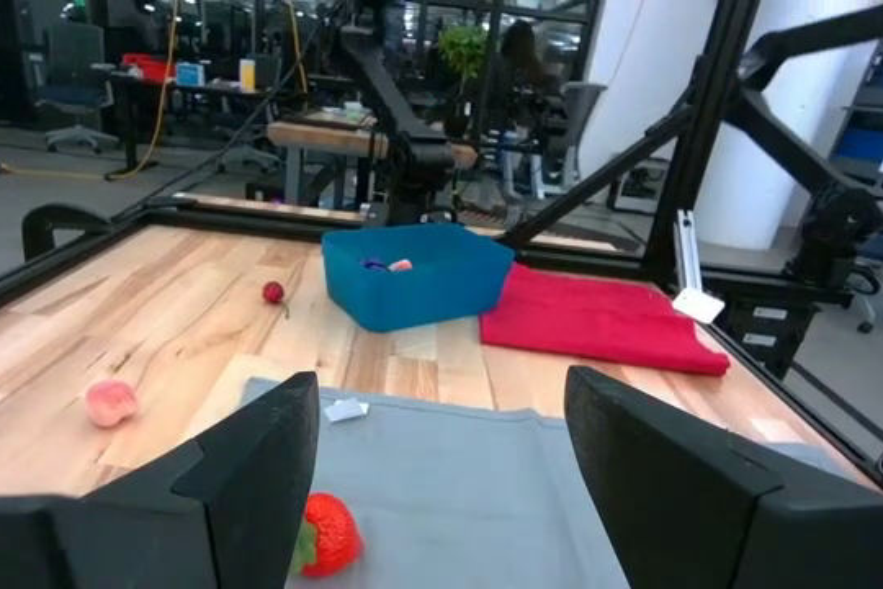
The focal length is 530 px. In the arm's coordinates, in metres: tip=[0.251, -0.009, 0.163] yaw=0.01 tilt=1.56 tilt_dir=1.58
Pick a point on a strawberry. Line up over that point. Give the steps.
Strawberry: pixel (329, 537)
Spot straight below the gripper: below the image
Gap right in the image ≈ -0.021 m
Gap up in the image ≈ 0.103 m
Image right, in the arm's axes = (cos(yaw), sin(yaw)) = (cos(0.01), sin(0.01)) = (1.000, 0.010)
Image up, in the arm's axes = (-sin(yaw), cos(yaw)) = (-0.010, 1.000)
Move = gap right × image right + gap up × image up = -0.021 × (1.000, 0.010) + 0.103 × (-0.010, 1.000) = (-0.022, 0.103) m
New position = tip + move = (0.251, -0.009) + (-0.022, 0.103) = (0.229, 0.094) m
Distance to move = √((-0.022)² + 0.103²) = 0.105 m
Lined up before moving (within 0.02 m)? 0.105 ≥ 0.02, so no
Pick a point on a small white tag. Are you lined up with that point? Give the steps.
Small white tag: pixel (342, 408)
Spot straight below the gripper: below the image
Gap right in the image ≈ -0.025 m
Gap up in the image ≈ 0.245 m
Image right, in the arm's axes = (cos(yaw), sin(yaw)) = (cos(0.01), sin(0.01)) = (1.000, 0.010)
Image up, in the arm's axes = (-sin(yaw), cos(yaw)) = (-0.010, 1.000)
Move = gap right × image right + gap up × image up = -0.025 × (1.000, 0.010) + 0.245 × (-0.010, 1.000) = (-0.027, 0.245) m
New position = tip + move = (0.251, -0.009) + (-0.027, 0.245) = (0.224, 0.236) m
Distance to move = √((-0.027)² + 0.245²) = 0.246 m
Lined up (within 0.02 m)? 0.246 ≥ 0.02, so no
